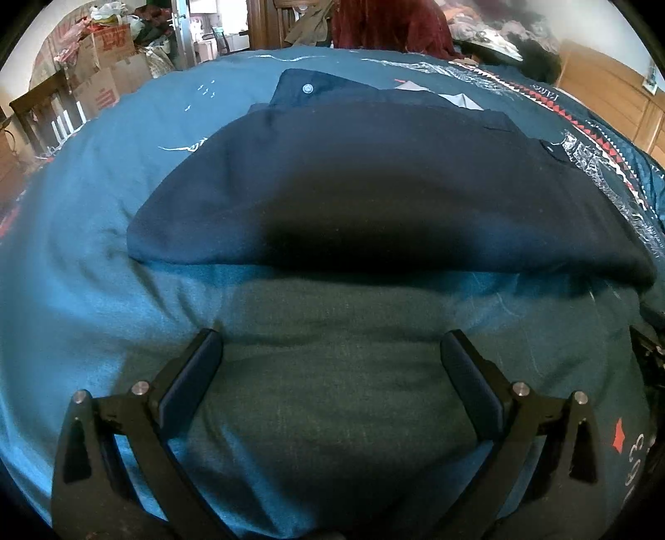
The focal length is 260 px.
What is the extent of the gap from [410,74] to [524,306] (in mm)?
541

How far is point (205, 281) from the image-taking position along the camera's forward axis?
11.1 centimetres

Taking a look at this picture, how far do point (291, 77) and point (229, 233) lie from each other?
241 mm

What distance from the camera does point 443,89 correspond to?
0.367 m

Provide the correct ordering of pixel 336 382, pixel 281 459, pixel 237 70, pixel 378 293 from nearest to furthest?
pixel 281 459, pixel 336 382, pixel 378 293, pixel 237 70

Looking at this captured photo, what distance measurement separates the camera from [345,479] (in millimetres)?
58

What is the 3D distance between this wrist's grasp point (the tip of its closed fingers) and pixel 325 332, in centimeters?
3.7

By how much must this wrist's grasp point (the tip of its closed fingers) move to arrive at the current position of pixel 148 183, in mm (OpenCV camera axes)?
(-142, -101, 32)

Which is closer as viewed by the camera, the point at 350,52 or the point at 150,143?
the point at 150,143

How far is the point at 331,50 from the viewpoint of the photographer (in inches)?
24.99

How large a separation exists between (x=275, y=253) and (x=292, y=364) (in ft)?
0.145

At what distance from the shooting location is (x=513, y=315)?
105 millimetres

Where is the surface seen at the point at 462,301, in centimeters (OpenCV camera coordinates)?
(6.3, 1.6, 10.7)

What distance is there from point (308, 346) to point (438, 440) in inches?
2.33

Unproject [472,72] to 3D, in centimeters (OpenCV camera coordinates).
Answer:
(55.0, -73.6, 64.5)

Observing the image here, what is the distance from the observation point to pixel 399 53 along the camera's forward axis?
28.67 inches

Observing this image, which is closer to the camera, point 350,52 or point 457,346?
point 457,346

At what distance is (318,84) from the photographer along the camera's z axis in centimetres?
23.4

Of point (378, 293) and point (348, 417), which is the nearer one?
point (348, 417)

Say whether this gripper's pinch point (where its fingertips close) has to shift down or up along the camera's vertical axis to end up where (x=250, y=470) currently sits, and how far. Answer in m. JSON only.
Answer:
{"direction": "down", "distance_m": 0.029}

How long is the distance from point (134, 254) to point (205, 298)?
0.053 meters

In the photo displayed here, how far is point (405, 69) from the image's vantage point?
0.463 m

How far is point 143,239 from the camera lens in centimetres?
10.8

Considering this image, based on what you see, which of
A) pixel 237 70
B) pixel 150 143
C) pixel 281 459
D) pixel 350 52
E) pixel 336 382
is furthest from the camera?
pixel 350 52

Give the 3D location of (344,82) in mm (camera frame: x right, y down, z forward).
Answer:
(21, -211, 241)

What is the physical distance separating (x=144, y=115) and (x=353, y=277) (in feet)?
1.279

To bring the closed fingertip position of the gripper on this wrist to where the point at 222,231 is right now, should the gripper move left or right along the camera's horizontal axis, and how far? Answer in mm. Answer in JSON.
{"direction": "left", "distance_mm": 43}
